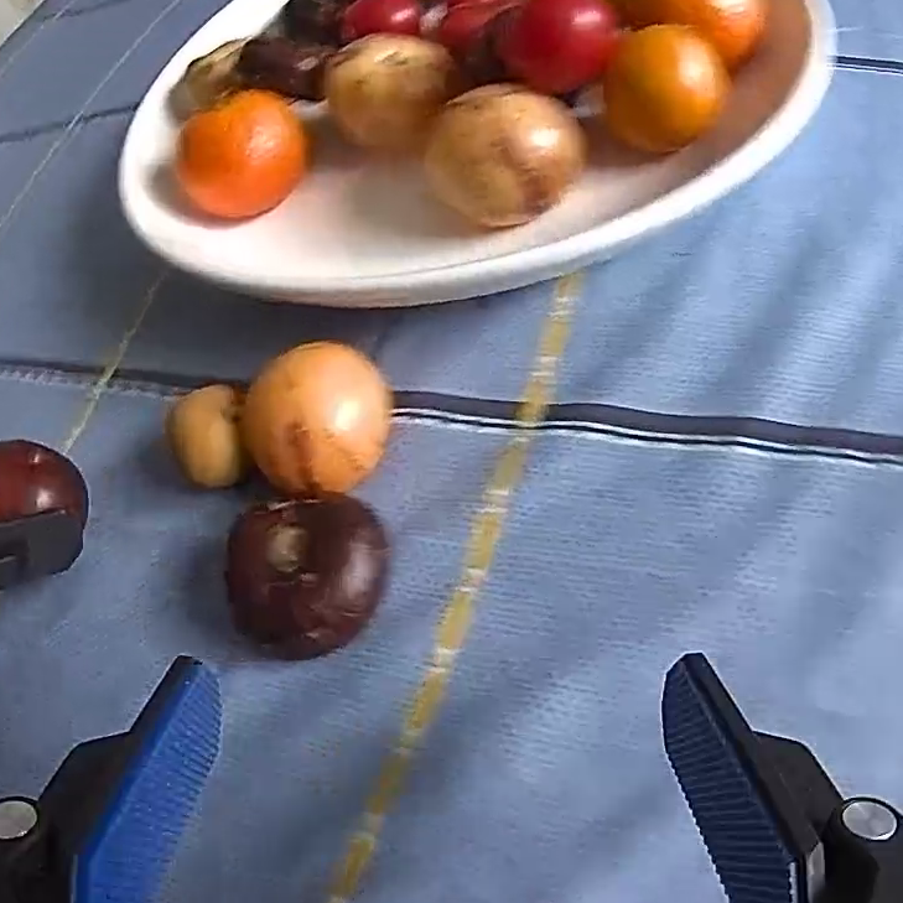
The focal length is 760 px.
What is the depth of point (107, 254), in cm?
29.2
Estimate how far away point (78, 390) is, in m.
0.256
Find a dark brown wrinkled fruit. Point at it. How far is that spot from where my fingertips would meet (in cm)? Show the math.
Where the fingertips would meet: at (451, 681), depth ≈ 12.9 cm
Dark brown wrinkled fruit: at (305, 562), depth ≈ 17.2 cm
Ahead = object depth - fingertip depth = 17.2 - 12.9 = 4.3 cm
Right of the fingertips ≈ -3.3 cm
Down from the fingertips ≈ -1.5 cm
Total distance = √(ahead² + right² + down²) = √(4.3² + (-3.3)² + (-1.5)²) = 5.6 cm
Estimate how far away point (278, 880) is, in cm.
15.3
